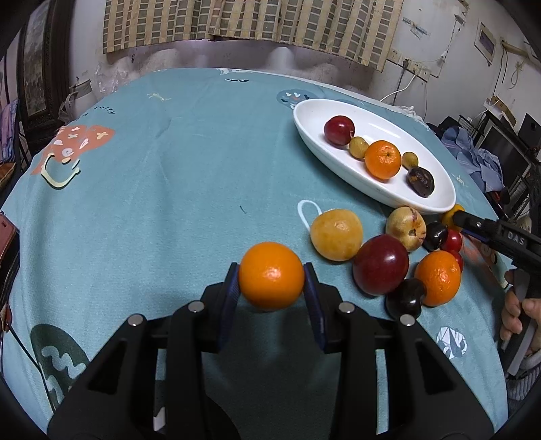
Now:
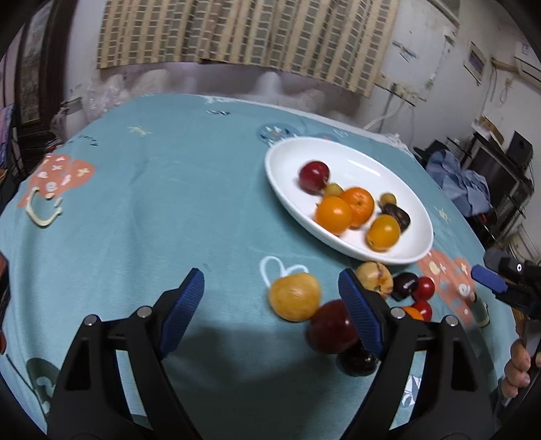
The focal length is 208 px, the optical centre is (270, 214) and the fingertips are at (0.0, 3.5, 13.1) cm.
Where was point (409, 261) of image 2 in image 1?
[439, 210]
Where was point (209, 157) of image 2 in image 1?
[233, 116]
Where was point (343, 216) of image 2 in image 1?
[373, 166]
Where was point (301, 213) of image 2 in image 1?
[335, 156]
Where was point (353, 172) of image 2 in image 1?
[374, 133]
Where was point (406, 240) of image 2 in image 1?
[433, 194]
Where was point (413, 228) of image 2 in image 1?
[436, 185]
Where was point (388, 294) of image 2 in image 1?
[422, 239]
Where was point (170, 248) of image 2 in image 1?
[202, 193]
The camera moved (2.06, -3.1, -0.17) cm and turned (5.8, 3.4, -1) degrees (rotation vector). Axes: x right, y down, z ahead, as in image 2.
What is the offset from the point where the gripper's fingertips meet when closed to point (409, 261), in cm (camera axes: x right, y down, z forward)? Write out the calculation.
Match in image 1: (439, 210)
Lens distortion: too large to triangulate
Estimated depth ≈ 16.8 cm
Right of the camera ≈ 13.8 cm
Down from the camera ≈ 4.6 cm
From the fingertips = (right, down, depth) - fingertips = (13.8, 4.6, 16.8) - (0.0, 3.5, 13.1) = (13.8, 1.1, 3.7) cm
Between the fingers? no
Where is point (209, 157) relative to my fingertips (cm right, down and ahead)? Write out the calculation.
Match in image 1: (233, 116)
Lens distortion: too large to triangulate
Estimated depth ≈ 27.7 cm
Right of the camera ≈ -8.5 cm
Down from the camera ≈ -8.0 cm
From the fingertips = (right, down, depth) - fingertips = (-8.5, -8.0, 27.7) - (0.0, 3.5, 13.1) = (-8.5, -11.5, 14.6) cm
Between the fingers? no
